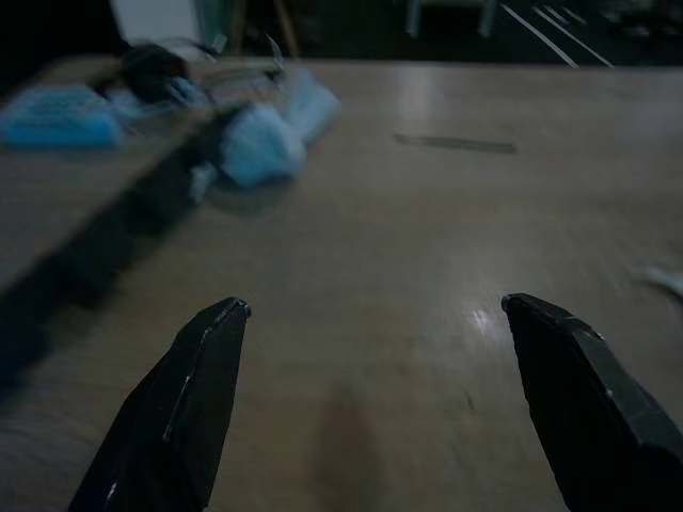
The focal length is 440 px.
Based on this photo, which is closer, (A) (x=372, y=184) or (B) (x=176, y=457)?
(B) (x=176, y=457)

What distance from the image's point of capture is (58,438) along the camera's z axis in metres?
0.17

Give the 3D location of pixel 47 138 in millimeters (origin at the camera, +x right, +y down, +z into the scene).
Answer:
(-226, -88, 329)

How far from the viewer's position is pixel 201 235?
0.846 feet

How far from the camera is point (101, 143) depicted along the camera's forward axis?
33.2 cm

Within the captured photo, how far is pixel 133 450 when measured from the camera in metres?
0.07

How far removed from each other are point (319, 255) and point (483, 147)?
0.17 metres

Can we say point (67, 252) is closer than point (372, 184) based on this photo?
Yes

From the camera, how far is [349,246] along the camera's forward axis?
9.90 inches

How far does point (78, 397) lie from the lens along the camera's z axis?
7.03 inches

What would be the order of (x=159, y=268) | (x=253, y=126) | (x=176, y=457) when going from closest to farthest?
(x=176, y=457) < (x=159, y=268) < (x=253, y=126)

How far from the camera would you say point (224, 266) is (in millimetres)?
238

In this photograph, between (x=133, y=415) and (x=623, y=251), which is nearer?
(x=133, y=415)

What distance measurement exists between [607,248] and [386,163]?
152mm

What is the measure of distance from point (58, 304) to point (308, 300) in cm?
12.1

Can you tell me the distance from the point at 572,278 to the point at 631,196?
0.10 m

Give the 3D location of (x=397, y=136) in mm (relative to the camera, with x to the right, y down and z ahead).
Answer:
(40, -94, 350)

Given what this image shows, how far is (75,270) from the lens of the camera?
0.20 metres

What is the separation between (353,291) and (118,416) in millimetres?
159

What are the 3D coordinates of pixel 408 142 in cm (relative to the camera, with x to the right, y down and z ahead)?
(4.7, -8.7, 34.3)

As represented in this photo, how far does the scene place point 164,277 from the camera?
0.23m

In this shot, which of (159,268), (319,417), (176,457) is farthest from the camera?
(159,268)

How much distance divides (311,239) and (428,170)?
4.35 inches
